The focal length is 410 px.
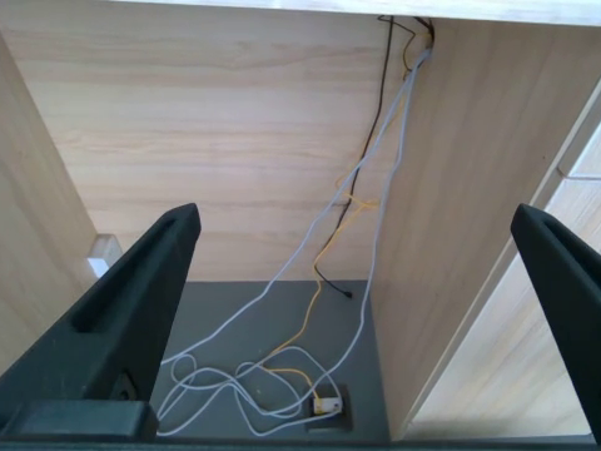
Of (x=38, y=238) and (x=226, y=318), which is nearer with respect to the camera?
(x=38, y=238)

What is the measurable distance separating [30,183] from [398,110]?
2.311ft

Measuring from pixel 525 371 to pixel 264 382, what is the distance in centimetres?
61.7

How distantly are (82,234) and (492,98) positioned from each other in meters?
0.91

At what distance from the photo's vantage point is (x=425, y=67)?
724mm

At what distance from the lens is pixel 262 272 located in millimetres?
1199

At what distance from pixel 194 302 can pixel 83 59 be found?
646 mm

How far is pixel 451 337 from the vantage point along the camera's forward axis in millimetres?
610

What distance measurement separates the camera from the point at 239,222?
1063 mm

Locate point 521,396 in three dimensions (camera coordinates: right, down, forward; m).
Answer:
(0.377, 0.292, 0.695)

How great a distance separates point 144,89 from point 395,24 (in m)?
0.47

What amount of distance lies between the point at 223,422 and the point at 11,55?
843 millimetres

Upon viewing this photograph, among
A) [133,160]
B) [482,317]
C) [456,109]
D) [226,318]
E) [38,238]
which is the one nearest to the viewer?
[482,317]

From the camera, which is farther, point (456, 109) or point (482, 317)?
point (456, 109)

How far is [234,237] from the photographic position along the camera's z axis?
110.1 centimetres

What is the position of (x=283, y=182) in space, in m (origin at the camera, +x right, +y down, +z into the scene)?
(-0.038, -0.095, 0.969)

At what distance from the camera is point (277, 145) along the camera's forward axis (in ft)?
2.96

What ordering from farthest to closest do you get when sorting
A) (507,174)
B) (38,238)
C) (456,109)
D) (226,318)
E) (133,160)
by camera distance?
1. (226,318)
2. (133,160)
3. (38,238)
4. (456,109)
5. (507,174)

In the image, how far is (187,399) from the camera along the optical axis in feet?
3.33

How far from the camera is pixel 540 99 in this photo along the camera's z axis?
0.39 metres

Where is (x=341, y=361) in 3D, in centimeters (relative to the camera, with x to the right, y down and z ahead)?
(10.3, 34.6, 106.1)

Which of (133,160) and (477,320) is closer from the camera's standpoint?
(477,320)

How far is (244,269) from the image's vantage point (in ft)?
3.92
